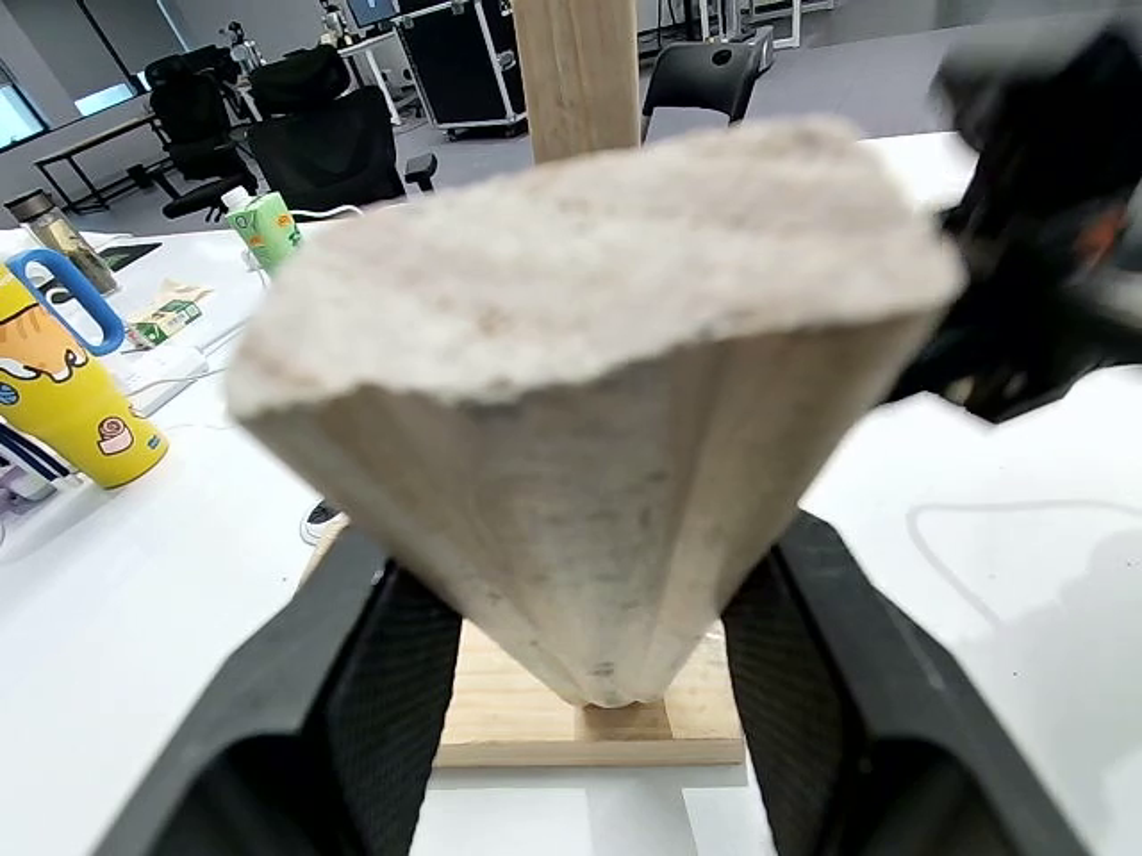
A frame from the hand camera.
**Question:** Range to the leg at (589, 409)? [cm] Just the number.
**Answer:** 4.0

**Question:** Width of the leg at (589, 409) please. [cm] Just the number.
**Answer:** 4.5

